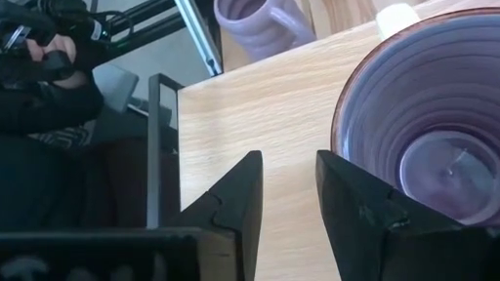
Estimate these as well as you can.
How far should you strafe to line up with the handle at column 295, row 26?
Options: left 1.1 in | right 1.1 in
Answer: right 1.1 in
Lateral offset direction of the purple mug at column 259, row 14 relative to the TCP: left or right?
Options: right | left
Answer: left
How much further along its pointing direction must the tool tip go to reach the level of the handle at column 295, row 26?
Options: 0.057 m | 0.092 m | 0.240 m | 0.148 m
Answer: 0.240 m
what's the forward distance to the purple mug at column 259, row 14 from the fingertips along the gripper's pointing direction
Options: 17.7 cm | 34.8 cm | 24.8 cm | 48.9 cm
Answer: 24.8 cm
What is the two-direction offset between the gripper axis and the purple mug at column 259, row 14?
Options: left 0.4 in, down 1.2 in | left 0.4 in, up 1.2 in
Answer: left 0.4 in, up 1.2 in
